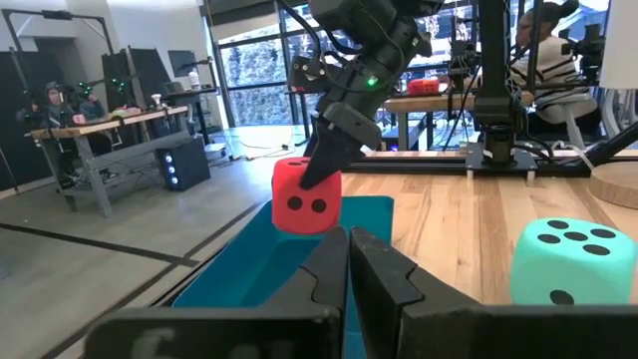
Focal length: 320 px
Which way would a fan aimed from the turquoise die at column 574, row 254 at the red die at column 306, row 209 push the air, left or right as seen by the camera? Left
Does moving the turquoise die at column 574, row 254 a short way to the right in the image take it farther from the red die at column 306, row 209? Yes
